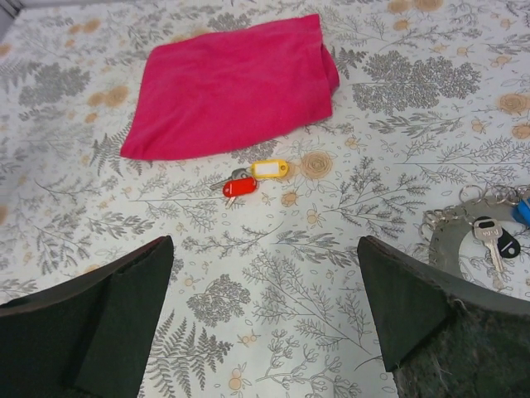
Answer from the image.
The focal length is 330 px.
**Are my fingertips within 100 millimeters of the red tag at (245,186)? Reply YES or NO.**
NO

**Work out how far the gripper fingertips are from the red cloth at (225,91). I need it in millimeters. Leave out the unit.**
362

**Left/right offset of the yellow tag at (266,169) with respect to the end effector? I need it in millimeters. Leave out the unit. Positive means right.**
-2

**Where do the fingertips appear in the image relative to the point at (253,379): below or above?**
above

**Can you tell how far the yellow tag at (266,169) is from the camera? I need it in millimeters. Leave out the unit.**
411

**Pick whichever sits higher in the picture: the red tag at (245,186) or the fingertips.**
the red tag at (245,186)

